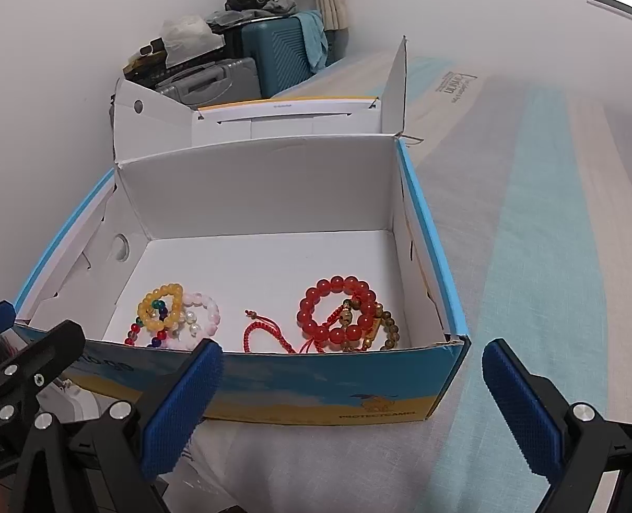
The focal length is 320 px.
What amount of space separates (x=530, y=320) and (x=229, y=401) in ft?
0.885

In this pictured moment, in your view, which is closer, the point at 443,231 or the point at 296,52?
the point at 443,231

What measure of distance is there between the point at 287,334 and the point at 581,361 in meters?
0.275

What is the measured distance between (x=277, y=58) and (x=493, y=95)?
71.2cm

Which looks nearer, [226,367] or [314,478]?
[226,367]

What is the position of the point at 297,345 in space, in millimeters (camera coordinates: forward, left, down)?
(270, 17, 77)

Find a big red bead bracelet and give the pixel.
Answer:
(337, 313)

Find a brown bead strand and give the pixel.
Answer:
(379,320)

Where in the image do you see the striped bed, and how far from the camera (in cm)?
(583, 227), 33.8 cm

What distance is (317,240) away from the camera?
36.9 cm

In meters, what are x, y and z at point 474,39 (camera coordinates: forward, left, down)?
(0.885, -0.558, -0.815)

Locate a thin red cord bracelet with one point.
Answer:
(267, 335)

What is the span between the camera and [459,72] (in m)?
0.901

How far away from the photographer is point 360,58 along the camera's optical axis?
104.3 cm

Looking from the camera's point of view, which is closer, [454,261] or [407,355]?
[407,355]

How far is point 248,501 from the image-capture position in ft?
0.603

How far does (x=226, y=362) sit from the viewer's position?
5.88 inches

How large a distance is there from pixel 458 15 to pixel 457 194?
3.181 ft

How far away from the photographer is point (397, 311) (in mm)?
284

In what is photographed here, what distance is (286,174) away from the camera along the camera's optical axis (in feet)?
1.085

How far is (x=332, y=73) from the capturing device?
3.145 ft
